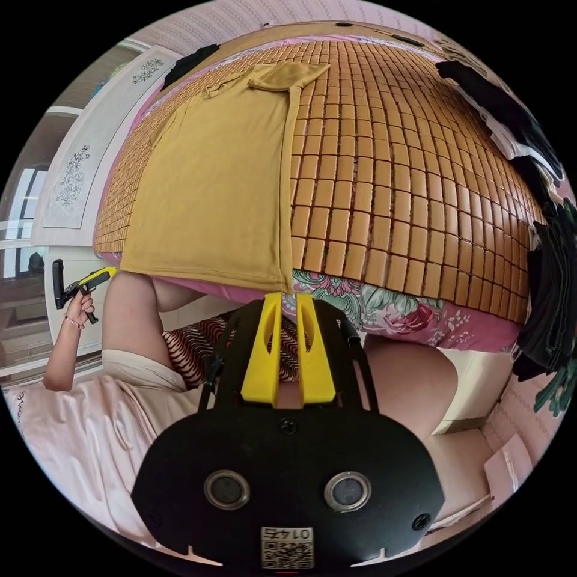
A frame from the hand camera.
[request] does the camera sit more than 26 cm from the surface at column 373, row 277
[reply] No.
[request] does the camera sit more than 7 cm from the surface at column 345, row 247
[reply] Yes.
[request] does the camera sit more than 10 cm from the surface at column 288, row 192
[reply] Yes.
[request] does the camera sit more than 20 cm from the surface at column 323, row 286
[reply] No.
